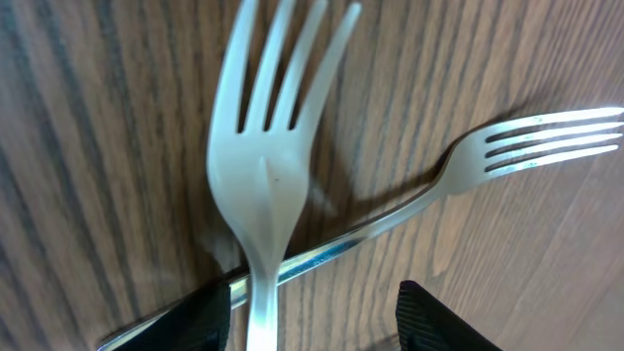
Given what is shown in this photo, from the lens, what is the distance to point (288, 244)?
0.102 metres

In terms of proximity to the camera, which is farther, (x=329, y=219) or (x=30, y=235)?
(x=329, y=219)

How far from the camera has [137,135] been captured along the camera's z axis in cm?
6.9

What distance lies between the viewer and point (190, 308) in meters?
0.071

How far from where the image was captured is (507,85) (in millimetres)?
112

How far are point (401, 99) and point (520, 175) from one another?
0.087m

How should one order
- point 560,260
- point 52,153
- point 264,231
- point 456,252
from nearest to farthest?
point 52,153
point 264,231
point 456,252
point 560,260

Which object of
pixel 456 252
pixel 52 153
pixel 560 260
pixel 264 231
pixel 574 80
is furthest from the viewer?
pixel 560 260

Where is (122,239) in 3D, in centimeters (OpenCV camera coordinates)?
(-4.7, 1.6, 7.9)

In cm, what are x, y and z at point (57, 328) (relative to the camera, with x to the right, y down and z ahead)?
(-6.6, 4.0, 8.2)

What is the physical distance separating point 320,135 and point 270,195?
2.1cm

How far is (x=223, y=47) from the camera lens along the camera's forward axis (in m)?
0.068

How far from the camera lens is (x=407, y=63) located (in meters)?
0.090

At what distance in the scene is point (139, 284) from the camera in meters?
0.087

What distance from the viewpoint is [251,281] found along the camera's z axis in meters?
0.099

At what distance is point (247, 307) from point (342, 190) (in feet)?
0.163

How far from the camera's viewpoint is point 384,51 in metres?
0.085

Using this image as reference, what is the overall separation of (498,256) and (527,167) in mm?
60

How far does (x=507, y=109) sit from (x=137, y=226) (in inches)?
5.01

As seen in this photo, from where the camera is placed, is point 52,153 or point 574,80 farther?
point 574,80

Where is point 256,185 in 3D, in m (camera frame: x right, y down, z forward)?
(-0.014, 0.003, 0.084)

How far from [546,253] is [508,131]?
0.410ft

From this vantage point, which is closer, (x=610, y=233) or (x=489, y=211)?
(x=489, y=211)
